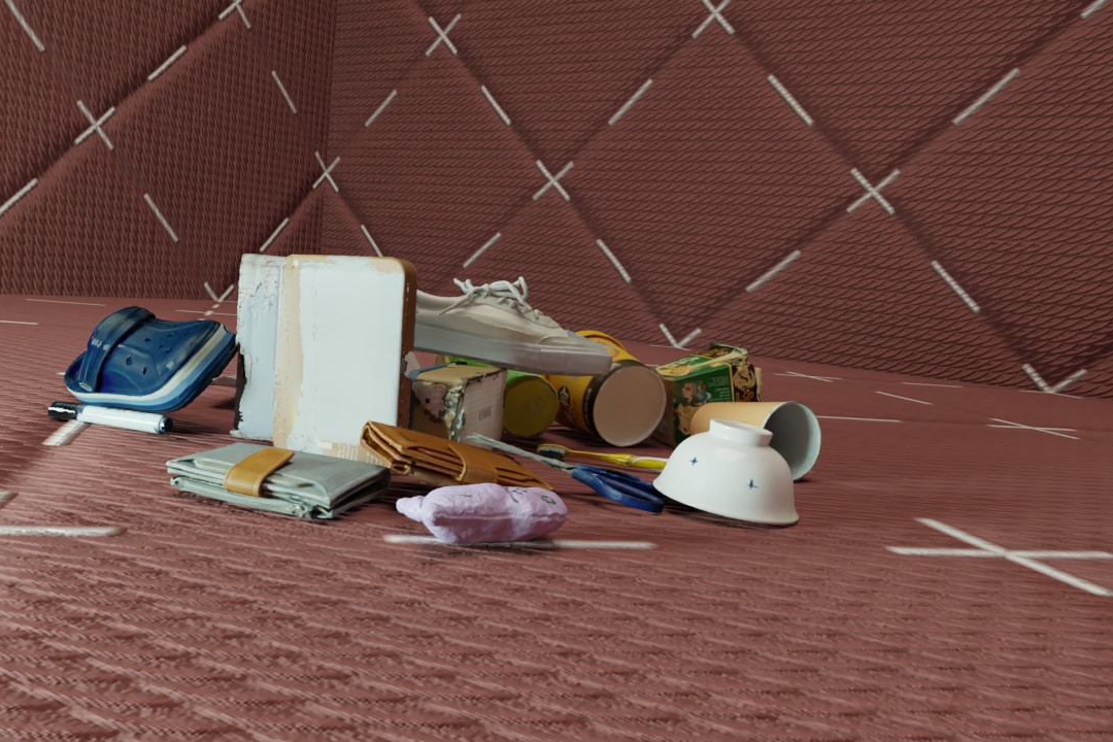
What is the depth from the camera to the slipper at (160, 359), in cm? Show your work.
Edge pixels: (64, 382), (235, 334)
True span across the view ≈ 17.2 cm
Span in the image = sqrt((235 - 64)^2 + (382 - 334)^2) = 178 px
Focal length ≈ 950 px
Distance from the camera = focal length * true span / span in the image = 950 * 17.2 / 178 = 91.8 cm
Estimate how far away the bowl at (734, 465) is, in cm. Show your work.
Edge pixels: (653, 481), (798, 516)
True span across the view ≈ 12.2 cm
Span in the image = sqrt((798 - 653)^2 + (516 - 481)^2) = 149 px
Distance from the camera = focal length * true span / span in the image = 950 * 12.2 / 149 = 77.8 cm
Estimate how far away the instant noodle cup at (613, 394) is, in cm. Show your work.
Edge pixels: (548, 375), (645, 440)
True span across the view ≈ 13.2 cm
Span in the image = sqrt((645 - 548)^2 + (440 - 375)^2) = 117 px
Distance from the camera = focal length * true span / span in the image = 950 * 13.2 / 117 = 107.2 cm
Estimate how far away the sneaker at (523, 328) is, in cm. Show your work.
Edge pixels: (414, 327), (611, 355)
True span across the view ≈ 20.3 cm
Span in the image = sqrt((611 - 414)^2 + (355 - 327)^2) = 199 px
Distance from the camera = focal length * true span / span in the image = 950 * 20.3 / 199 = 96.9 cm
